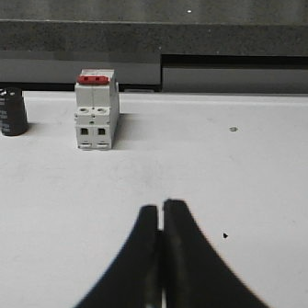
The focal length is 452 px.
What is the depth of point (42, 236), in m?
0.360
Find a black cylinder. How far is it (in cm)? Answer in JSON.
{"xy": [9, 111], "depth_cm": 47.9}
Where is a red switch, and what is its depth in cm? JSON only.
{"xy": [96, 109], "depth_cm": 45.6}
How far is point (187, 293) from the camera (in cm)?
7.4
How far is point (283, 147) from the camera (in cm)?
47.2
